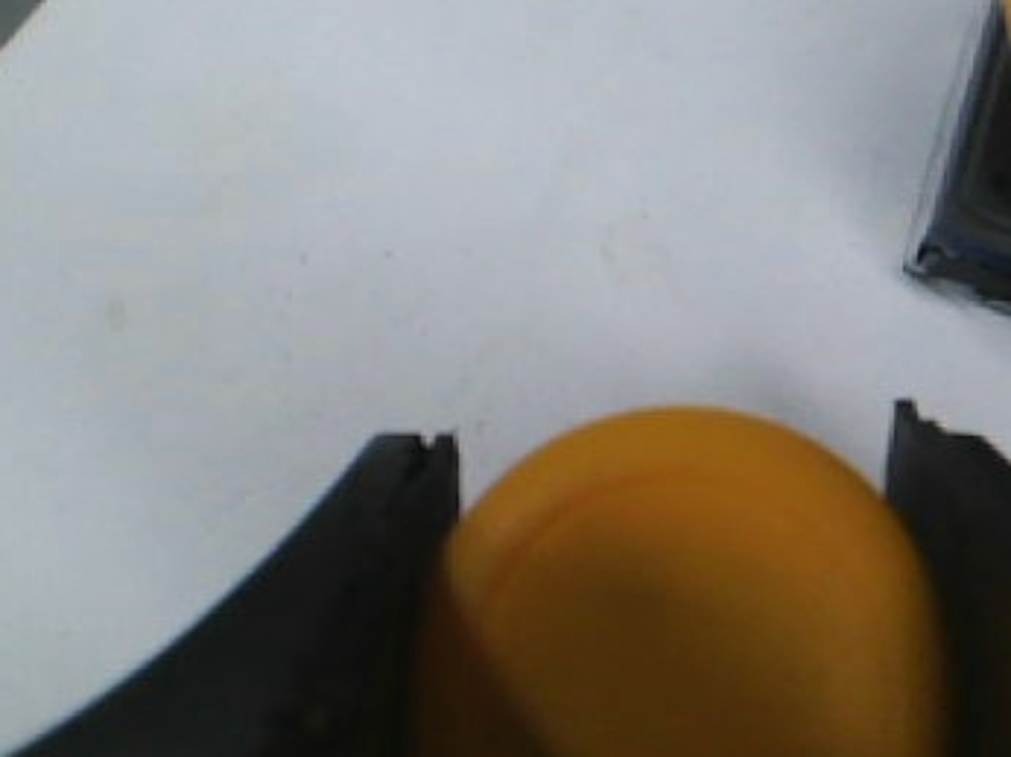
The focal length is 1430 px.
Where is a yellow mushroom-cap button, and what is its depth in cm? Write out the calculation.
Position in the image: (682, 667)
Endpoints: (416, 688), (942, 688)
Apparent span = 942 - 416 = 526 px
Real span ≈ 3.7 cm
Distance from the camera = focal length × real span / apparent span = 1430 × 3.7 / 526 = 10.1 cm
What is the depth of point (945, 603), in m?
0.11
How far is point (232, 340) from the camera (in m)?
0.18
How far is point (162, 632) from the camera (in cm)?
17.3
